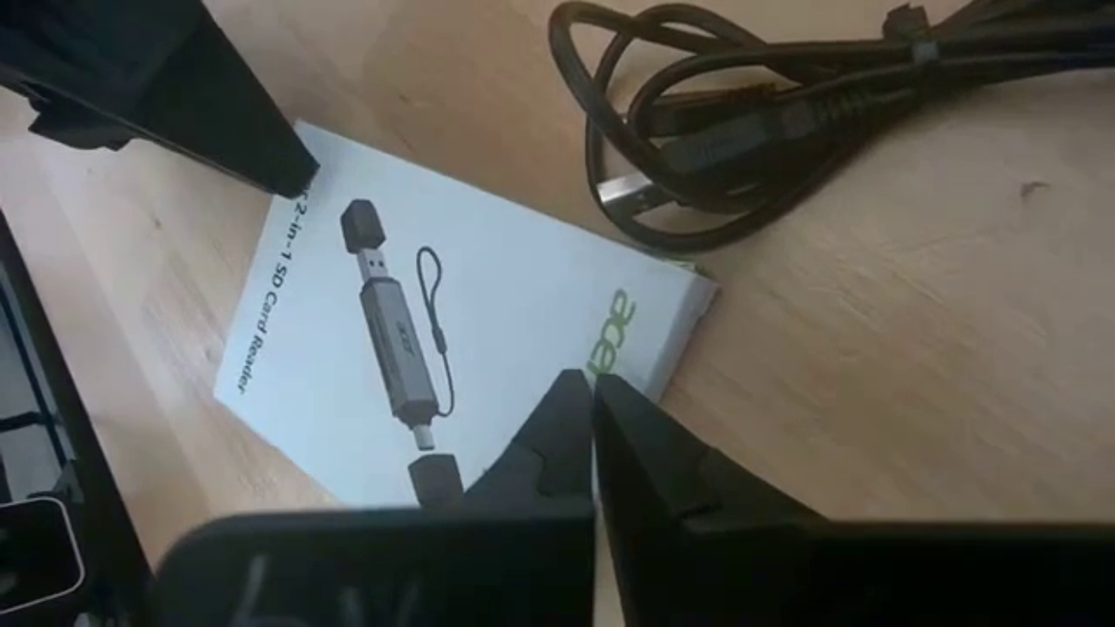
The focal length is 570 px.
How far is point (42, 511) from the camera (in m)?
0.21
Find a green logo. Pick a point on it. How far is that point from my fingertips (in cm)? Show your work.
Where the fingertips would meet: pixel (610, 410), depth ~ 10.9 cm
Green logo: pixel (621, 314), depth ~ 11.3 cm
Forward = object depth - fingertip depth = 11.3 - 10.9 = 0.4 cm
Right of the fingertips ~ 0.3 cm
Down from the fingertips ~ -1.9 cm
Distance = sqrt(forward**2 + right**2 + down**2) = sqrt(0.4**2 + 0.3**2 + (-1.9)**2) = 2.0 cm
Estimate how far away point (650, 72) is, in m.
0.13
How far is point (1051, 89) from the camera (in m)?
0.09
